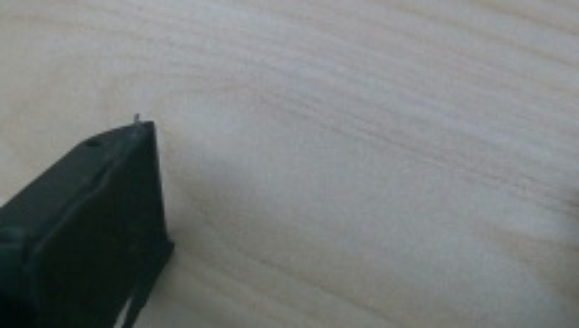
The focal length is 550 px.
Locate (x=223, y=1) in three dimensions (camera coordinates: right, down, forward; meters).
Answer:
(-0.015, -0.038, 0.127)

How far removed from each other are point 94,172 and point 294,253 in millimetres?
41

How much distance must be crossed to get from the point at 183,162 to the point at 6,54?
0.165 ft

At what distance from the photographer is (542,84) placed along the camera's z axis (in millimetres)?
110

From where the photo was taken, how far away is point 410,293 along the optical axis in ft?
0.316

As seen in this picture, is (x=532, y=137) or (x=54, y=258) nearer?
(x=54, y=258)

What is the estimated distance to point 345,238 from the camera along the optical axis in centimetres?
10.2

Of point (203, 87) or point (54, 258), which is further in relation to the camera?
point (203, 87)

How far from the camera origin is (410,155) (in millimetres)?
107

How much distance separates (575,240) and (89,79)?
4.05 inches

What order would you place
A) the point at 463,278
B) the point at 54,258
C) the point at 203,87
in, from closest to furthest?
the point at 54,258
the point at 463,278
the point at 203,87

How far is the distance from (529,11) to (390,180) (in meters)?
0.053

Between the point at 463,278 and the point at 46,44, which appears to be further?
the point at 46,44

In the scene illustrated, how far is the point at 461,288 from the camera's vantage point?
0.314 ft

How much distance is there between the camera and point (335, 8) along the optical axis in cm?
12.3

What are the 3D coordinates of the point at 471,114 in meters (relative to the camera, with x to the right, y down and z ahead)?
(0.037, -0.010, 0.109)

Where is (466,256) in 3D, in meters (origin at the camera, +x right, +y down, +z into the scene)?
(0.032, 0.017, 0.098)

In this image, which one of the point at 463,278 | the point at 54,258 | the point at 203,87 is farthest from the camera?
the point at 203,87

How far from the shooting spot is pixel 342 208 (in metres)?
0.104

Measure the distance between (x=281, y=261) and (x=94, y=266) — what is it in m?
0.037

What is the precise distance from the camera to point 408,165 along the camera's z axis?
10.6cm

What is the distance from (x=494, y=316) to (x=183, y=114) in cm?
7.1

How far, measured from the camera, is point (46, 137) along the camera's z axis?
0.382 feet
